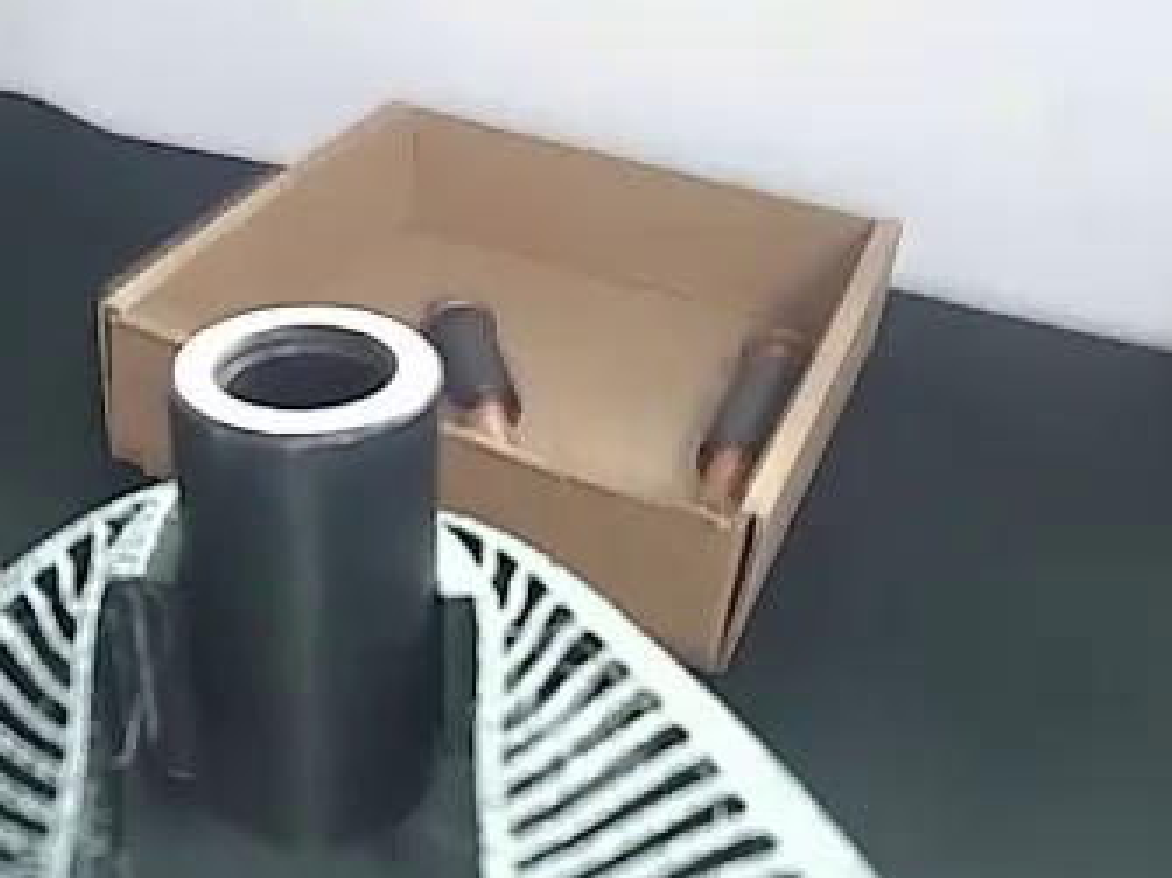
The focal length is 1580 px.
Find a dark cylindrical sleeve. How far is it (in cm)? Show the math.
Pixel: (306, 512)
Opposite edges: (284, 840), (318, 306)
Apparent size = √((318 − 284)² + (840 − 306)²) = 535 px
True size ≈ 4.2 cm
Distance = focal length × true size ÷ apparent size = 1580 × 4.2 ÷ 535 = 12.4 cm
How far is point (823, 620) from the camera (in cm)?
36.2
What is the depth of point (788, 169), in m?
0.48
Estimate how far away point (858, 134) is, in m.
0.47
